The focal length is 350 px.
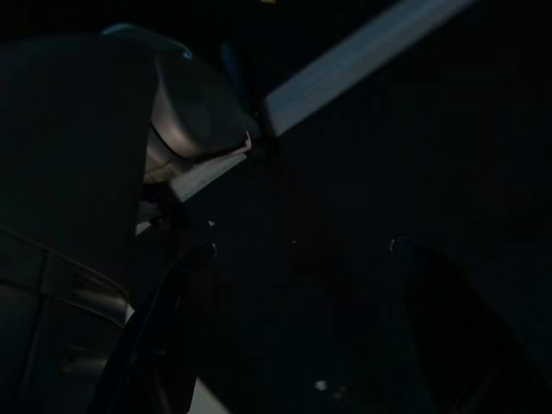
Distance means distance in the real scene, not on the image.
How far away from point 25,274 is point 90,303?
0.019 m

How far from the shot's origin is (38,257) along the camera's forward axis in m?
0.101

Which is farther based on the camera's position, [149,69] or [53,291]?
[149,69]

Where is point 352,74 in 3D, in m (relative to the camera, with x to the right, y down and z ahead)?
(0.118, -0.198, 0.540)

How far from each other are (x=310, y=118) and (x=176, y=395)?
528 millimetres

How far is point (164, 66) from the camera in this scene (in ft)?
0.744

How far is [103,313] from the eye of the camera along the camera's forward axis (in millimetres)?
110

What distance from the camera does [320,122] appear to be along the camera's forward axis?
563mm

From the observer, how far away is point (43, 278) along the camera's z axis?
97 millimetres

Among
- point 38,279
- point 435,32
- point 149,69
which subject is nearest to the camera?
point 38,279

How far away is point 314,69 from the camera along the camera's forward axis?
55.1 centimetres

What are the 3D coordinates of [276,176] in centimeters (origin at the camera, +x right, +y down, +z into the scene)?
(0.1, -4.4, 59.3)

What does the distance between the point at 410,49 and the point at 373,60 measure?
54 millimetres

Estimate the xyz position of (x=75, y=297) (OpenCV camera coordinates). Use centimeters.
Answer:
(-5.9, 2.8, 10.2)

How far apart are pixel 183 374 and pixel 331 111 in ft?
1.719

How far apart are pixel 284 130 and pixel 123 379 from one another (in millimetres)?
539

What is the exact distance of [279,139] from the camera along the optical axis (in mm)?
583

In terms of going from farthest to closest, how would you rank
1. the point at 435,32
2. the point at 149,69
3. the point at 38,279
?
1. the point at 435,32
2. the point at 149,69
3. the point at 38,279

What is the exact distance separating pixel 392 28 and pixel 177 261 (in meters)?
0.543

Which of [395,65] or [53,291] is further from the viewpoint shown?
[395,65]

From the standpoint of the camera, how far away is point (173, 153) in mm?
244

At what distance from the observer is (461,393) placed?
7.1cm
